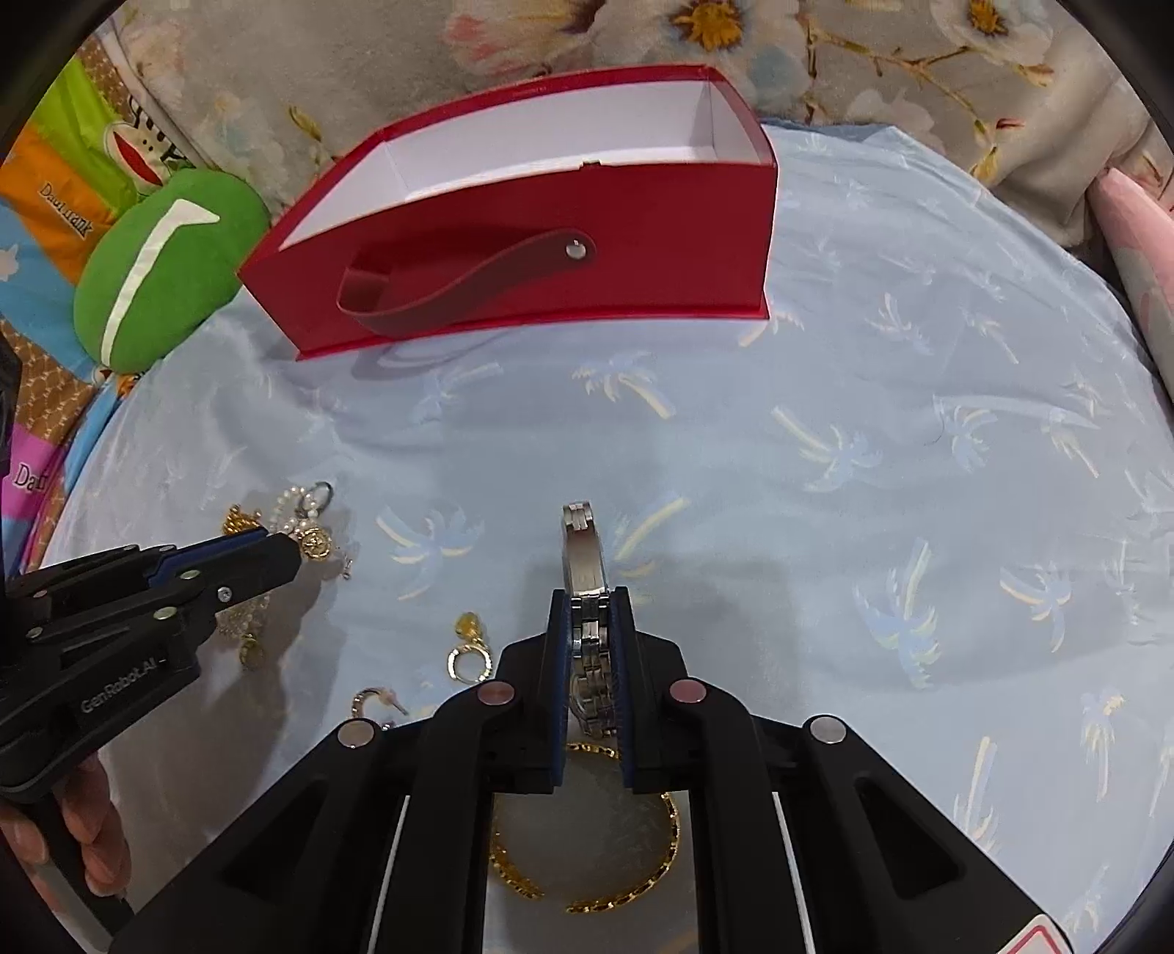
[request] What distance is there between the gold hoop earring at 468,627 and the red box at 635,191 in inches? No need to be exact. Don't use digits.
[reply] seven inches
